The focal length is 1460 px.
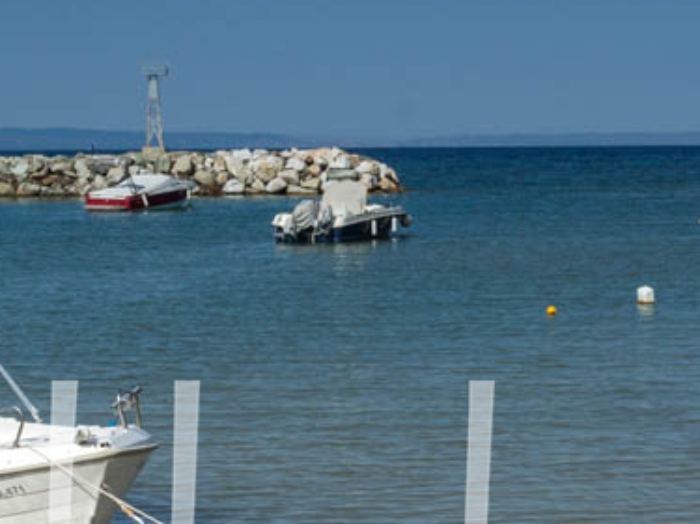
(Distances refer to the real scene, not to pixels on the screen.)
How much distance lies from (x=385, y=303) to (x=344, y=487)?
71.2 feet

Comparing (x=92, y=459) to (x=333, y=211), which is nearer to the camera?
(x=92, y=459)

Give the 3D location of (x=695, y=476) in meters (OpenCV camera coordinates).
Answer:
(4.26, 2.65, 17.67)

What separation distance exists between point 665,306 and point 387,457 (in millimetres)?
18605

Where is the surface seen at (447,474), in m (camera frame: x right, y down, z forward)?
(1.20, 2.65, 18.09)

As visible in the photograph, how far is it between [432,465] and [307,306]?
20.1 m

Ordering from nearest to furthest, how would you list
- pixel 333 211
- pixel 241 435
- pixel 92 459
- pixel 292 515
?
pixel 92 459 < pixel 292 515 < pixel 241 435 < pixel 333 211

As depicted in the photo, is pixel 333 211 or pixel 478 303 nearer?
pixel 478 303

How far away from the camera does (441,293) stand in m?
41.2

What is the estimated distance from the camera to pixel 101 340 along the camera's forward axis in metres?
32.2

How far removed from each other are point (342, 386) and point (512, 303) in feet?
44.8

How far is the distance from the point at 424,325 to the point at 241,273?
16.3m

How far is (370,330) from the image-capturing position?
108 ft

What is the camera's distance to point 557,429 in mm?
20699

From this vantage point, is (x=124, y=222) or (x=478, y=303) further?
(x=124, y=222)

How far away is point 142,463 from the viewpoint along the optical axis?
13684 mm

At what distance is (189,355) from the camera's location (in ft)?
96.6

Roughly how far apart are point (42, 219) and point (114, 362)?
178ft

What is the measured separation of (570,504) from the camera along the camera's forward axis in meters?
16.4

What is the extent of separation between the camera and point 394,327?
3363cm

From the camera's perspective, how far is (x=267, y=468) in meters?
18.7

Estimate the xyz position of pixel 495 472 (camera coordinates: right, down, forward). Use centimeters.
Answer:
(182, 265, 1819)

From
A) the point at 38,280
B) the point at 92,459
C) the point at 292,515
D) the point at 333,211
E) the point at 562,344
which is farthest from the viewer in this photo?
the point at 333,211
